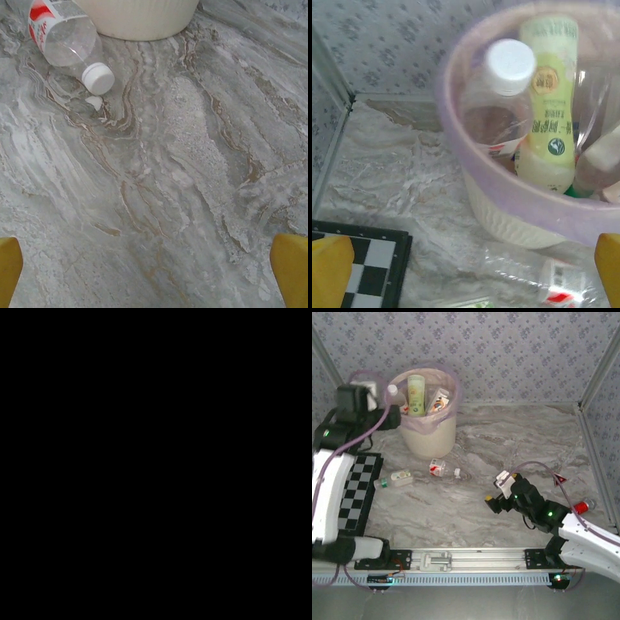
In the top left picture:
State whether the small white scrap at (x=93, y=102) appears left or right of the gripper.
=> My answer: left.
